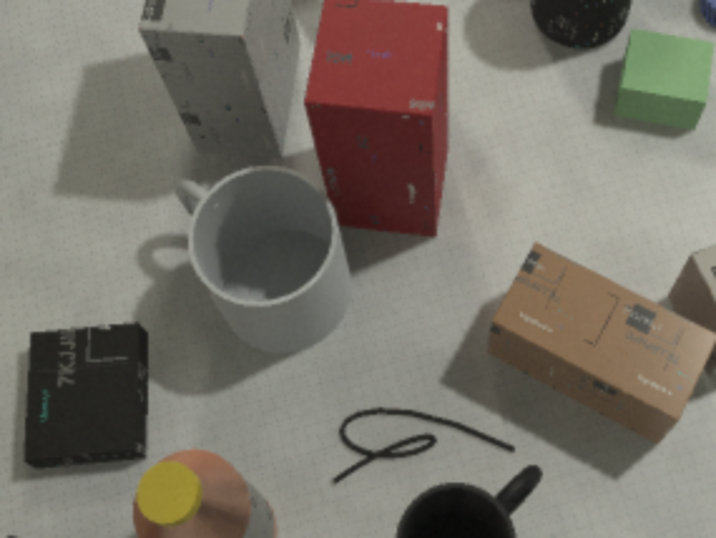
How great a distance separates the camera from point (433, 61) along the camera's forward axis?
629 mm

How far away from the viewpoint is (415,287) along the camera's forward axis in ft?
2.575

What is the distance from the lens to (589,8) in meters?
0.777

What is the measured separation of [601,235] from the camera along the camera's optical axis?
78.7 centimetres

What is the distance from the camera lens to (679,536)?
71.8 centimetres

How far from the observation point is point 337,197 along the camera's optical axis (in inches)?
29.61

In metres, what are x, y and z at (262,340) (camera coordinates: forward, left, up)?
(0.752, 0.062, -0.046)

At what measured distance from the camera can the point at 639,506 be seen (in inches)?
28.59

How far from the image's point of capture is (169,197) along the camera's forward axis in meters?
0.821

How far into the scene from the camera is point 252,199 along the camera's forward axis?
2.444 feet

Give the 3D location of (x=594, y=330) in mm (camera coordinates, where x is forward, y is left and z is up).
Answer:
(688, -144, -37)

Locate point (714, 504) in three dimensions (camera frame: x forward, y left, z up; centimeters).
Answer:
(72.3, -22.6, -14.8)
